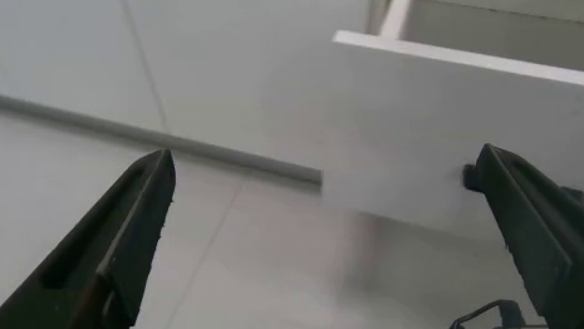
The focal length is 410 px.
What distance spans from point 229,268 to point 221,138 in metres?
0.243

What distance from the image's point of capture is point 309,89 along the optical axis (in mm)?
642

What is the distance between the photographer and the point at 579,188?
36.9 centimetres

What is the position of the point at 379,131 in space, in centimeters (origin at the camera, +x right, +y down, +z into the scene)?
(8.4, -3.2, 39.6)

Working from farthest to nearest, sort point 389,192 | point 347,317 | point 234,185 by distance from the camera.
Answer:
point 234,185
point 347,317
point 389,192

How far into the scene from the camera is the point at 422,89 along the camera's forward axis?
35.1 cm

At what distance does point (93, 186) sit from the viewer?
0.858 m

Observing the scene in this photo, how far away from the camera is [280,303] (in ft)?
2.279

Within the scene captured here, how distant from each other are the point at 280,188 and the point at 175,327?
0.330 metres

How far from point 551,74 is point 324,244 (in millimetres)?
524

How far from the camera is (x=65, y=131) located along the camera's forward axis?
0.963 m

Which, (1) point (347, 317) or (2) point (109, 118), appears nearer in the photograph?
(1) point (347, 317)

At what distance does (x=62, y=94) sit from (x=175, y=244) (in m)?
0.401

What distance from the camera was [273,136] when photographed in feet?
2.423

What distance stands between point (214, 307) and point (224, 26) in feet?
1.490

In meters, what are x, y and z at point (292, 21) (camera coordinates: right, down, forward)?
(-0.001, -0.196, 0.573)

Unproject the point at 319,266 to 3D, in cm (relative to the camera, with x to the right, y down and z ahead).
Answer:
(4.9, 18.6, 73.6)

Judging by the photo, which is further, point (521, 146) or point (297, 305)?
point (297, 305)

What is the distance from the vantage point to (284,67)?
62.7 cm

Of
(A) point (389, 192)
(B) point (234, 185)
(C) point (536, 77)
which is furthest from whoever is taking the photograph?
(B) point (234, 185)

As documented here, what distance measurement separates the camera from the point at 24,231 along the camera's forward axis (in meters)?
0.789

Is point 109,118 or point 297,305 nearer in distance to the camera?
point 297,305

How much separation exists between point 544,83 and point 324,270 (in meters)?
0.508
